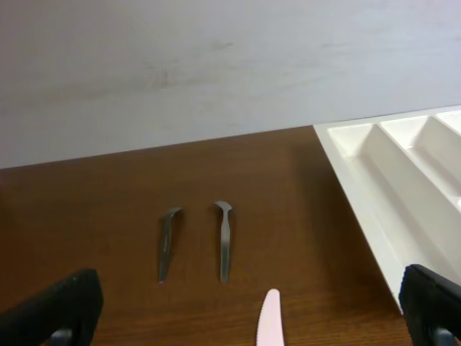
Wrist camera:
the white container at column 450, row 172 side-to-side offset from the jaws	26 cm right.
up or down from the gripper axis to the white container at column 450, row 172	Down.
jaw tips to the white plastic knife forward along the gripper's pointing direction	11 cm.
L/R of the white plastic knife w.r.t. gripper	Right.
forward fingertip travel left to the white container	30 cm.
